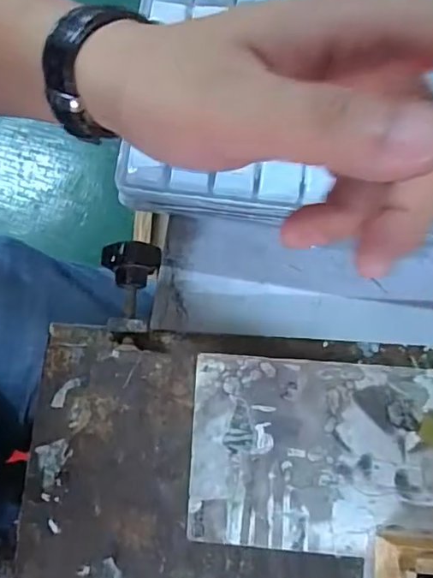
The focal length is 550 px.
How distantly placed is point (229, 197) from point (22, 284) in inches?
7.22

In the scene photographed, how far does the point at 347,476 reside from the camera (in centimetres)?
31.1

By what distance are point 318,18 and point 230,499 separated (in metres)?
0.241

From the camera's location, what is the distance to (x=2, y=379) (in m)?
0.415

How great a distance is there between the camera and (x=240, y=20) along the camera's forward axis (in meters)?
0.176

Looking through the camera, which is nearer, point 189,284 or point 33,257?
point 189,284

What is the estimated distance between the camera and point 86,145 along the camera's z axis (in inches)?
42.40

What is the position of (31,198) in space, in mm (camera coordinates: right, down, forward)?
(-382, -187, 1064)

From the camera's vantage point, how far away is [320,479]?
1.019ft

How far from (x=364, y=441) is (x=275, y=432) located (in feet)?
0.158

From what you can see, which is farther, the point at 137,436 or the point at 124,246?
the point at 124,246

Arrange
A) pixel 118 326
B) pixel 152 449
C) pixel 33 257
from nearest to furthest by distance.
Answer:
1. pixel 152 449
2. pixel 118 326
3. pixel 33 257

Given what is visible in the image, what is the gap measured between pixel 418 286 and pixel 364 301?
0.134ft

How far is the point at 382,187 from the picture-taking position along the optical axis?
0.208 meters

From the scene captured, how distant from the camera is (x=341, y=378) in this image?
1.060ft

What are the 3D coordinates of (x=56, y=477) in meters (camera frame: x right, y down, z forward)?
(-0.090, 0.102, 0.301)

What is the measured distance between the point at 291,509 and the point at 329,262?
18.3 cm

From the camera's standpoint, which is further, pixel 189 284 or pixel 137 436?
pixel 189 284

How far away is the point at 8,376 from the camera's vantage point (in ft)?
1.364

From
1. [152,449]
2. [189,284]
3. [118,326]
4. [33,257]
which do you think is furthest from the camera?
[33,257]

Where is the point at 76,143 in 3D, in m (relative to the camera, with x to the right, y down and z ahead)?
(-0.293, -0.302, 1.078)

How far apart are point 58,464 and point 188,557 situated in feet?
0.277

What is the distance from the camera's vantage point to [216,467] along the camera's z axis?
0.308 metres
